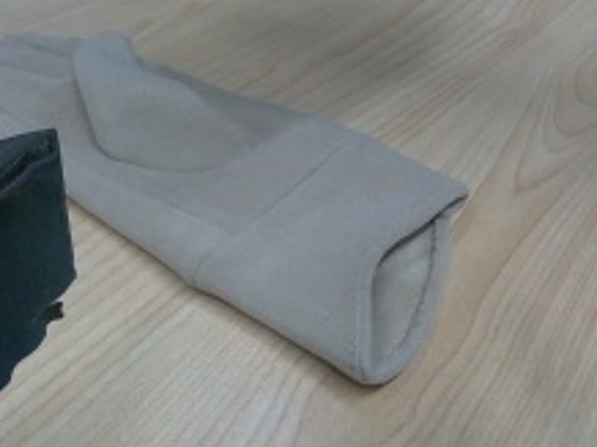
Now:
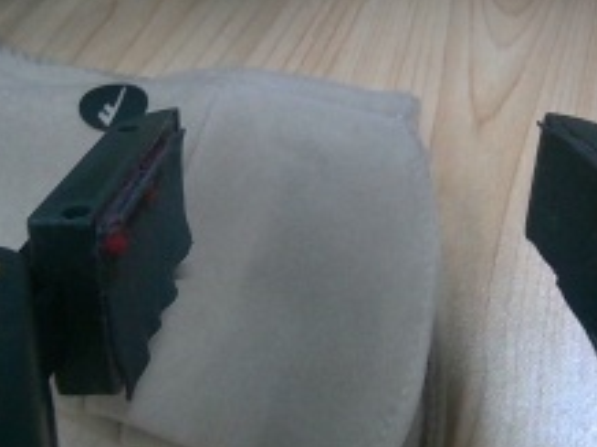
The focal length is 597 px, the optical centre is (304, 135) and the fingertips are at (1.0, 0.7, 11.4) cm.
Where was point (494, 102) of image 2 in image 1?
[533, 181]
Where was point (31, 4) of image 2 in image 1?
[217, 57]
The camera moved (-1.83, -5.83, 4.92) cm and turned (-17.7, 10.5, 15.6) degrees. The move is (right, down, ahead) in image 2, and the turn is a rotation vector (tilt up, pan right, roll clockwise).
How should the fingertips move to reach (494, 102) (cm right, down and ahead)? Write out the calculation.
Match in image 1: (533, 181)
Lens distortion: small
Without the rotation = (533, 181) rotated by (17.7, -10.5, -15.6) degrees = (400, -51)
Disparity in y = -51 - 102 = -153 px
Pixels from centre = -51 - 135 = -186 px
Depth = (focal length * move down - pixels from centre * move ahead) / disparity = (597 * (-5.83) - (-186) * 4.92) / (-153) = (-3480.51 - (-915.12)) / (-153) = -2565.39 / (-153) = 16.8 cm
Right of the camera = (x - centre x) * depth / focal length = (494 - 304) * 16.8 / 597 = 5.3 cm
Down from the camera = (y - centre y) * depth / focal length = (102 - 135) * 16.8 / 597 = -0.9 cm
From the fingertips = (right, down, depth) - fingertips = (5.3, -0.9, 16.8) - (1.0, 0.7, 11.4) = (4.3, -1.6, 5.4) cm
Would closing now pinch that exact spot? no
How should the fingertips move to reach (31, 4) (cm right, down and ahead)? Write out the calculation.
Match in image 1: (217, 57)
Lens distortion: small
Without the rotation = (217, 57) rotated by (17.7, -10.5, -15.6) degrees = (40, -105)
Disparity in y = -105 - 4 = -109 px
Pixels from centre = -105 - 135 = -240 px
Depth = (focal length * move down - pixels from centre * move ahead) / disparity = (597 * (-5.83) - (-240) * 4.92) / (-109) = (-3480.51 - (-1180.8)) / (-109) = -2299.71 / (-109) = 21.1 cm
Right of the camera = (x - centre x) * depth / focal length = (31 - 304) * 21.1 / 597 = -9.6 cm
Down from the camera = (y - centre y) * depth / focal length = (4 - 135) * 21.1 / 597 = -4.6 cm
From the fingertips = (right, down, depth) - fingertips = (-9.6, -4.6, 21.1) - (1.0, 0.7, 11.4) = (-10.6, -5.3, 9.7) cm
Would closing now pinch that exact spot? no
